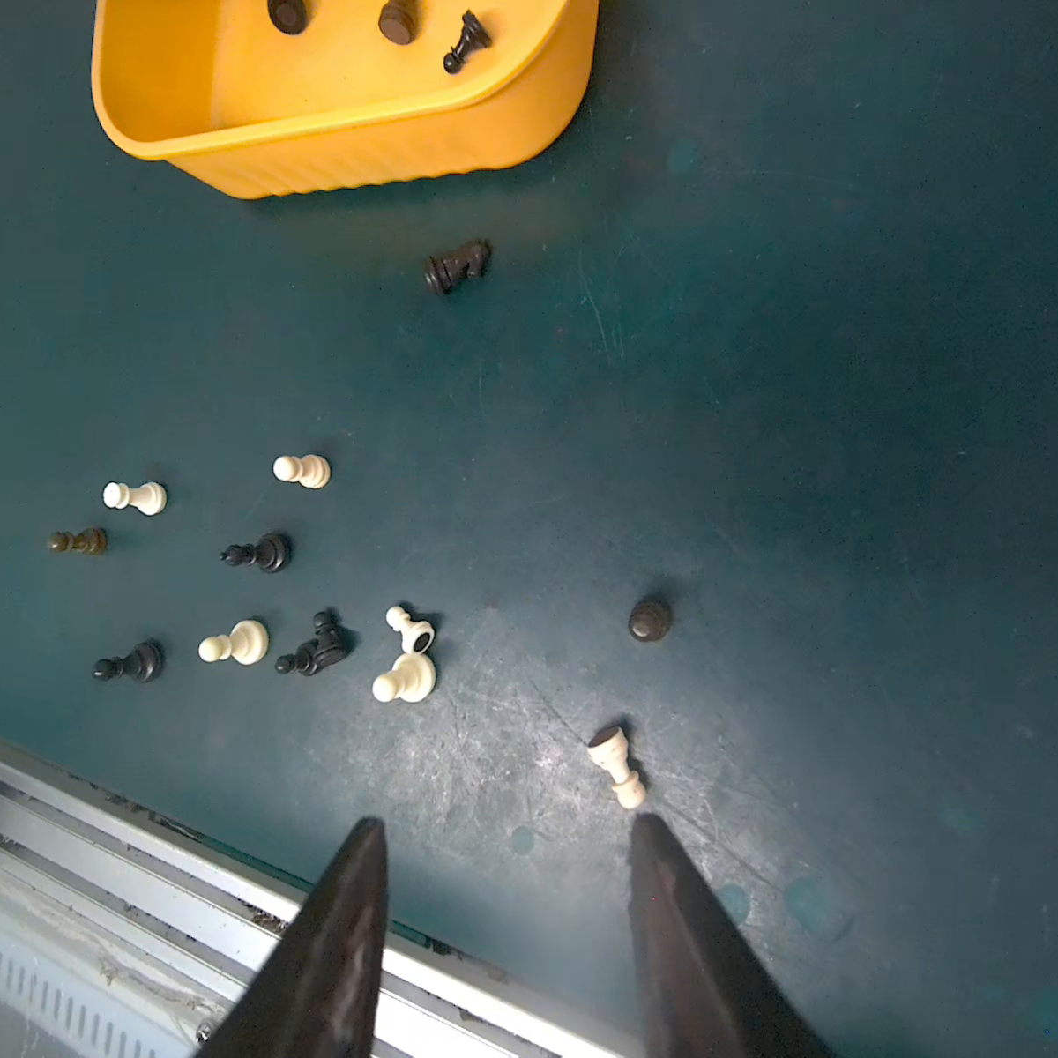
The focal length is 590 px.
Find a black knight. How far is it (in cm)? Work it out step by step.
Location: (455, 265)
Endpoints: (427, 280), (490, 256)
Apparent span = sqrt((490 - 427)^2 + (280 - 256)^2) = 67 px
True span ≈ 3.2 cm
Depth = focal length * true span / apparent span = 590 * 3.2 / 67 = 28.2 cm
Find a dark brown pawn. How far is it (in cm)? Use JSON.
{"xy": [651, 618], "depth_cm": 23.2}
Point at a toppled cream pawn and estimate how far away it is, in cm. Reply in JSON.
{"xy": [612, 766], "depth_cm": 24.2}
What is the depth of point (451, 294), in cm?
29.2
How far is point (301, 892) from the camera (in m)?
0.31
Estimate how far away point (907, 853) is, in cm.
21.5
